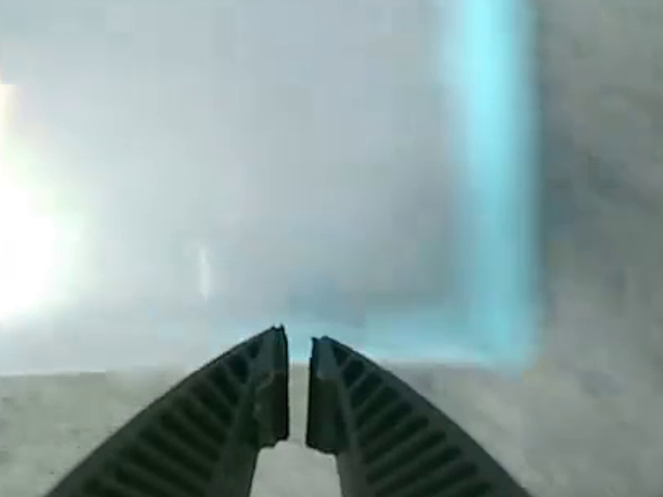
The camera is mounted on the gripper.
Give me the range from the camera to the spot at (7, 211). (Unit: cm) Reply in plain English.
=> Approximately 17.3 cm.
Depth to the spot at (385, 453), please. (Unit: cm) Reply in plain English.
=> It's about 10.1 cm away.
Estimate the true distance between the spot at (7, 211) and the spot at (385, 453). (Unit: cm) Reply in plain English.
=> 11.6 cm
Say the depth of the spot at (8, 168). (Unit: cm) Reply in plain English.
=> About 17.1 cm from the camera.
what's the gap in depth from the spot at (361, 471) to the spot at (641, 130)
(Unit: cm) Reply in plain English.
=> Estimated 7.3 cm.
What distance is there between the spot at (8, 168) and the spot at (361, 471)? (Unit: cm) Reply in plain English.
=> Best guess: 11.7 cm.
